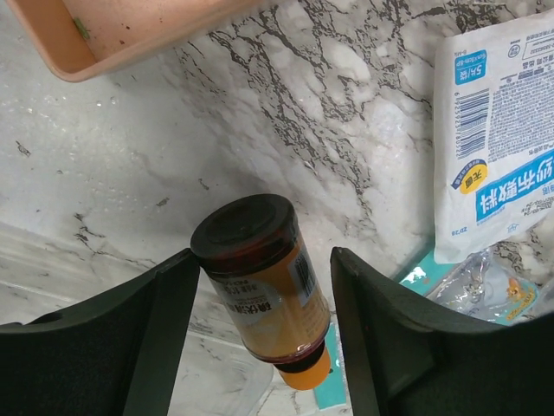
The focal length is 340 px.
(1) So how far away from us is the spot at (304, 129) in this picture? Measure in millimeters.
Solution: The spot at (304, 129) sits about 151 mm away.
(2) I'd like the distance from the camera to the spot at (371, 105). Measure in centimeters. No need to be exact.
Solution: That's 15 cm.
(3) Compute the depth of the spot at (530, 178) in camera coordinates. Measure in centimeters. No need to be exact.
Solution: 17 cm from the camera.
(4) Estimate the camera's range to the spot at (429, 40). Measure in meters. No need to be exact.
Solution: 0.15 m or so.
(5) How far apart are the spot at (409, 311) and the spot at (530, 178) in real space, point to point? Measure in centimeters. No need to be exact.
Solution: They're about 14 cm apart.
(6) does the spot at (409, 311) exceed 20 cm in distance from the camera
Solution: No
